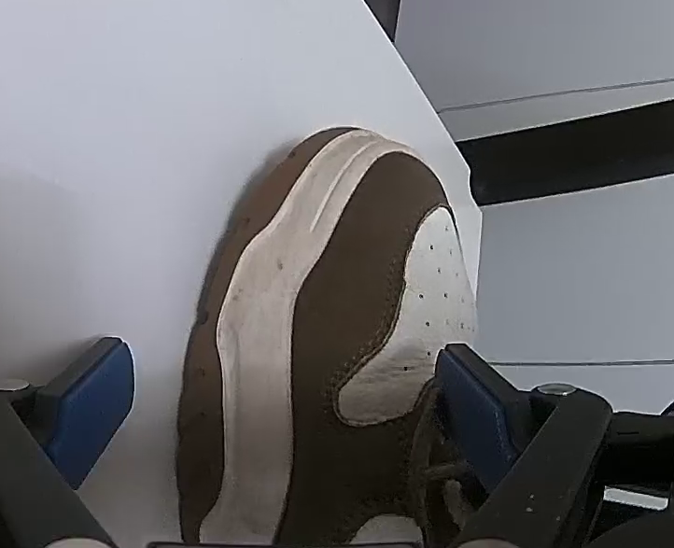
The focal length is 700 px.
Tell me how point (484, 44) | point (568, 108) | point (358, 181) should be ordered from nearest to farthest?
1. point (358, 181)
2. point (568, 108)
3. point (484, 44)

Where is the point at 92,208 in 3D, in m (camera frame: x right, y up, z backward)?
(-0.060, 0.015, -0.165)

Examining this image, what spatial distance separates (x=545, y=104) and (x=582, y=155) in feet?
1.666

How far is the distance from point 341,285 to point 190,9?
0.094 m

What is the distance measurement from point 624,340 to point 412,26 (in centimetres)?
59.4

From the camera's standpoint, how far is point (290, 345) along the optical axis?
0.606 feet

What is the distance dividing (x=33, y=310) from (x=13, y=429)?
0.228ft

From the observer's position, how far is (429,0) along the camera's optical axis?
3.374ft

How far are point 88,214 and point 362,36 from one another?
0.174 metres

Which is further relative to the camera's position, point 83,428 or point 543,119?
point 543,119

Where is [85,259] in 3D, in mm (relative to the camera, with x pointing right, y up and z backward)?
(-61, 3, -162)

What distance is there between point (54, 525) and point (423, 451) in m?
0.108

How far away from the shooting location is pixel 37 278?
5.88 inches

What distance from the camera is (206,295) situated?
201mm

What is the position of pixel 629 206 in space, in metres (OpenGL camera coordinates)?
(0.333, 0.069, -0.744)

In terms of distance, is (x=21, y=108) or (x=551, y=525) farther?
(x=21, y=108)

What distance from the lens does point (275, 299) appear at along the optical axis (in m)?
0.189

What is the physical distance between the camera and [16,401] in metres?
0.100

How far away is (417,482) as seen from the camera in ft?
0.527

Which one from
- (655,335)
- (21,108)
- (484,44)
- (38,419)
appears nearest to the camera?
(38,419)

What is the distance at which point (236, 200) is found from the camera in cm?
21.5

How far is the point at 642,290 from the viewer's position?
700 millimetres

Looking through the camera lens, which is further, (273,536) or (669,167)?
(669,167)
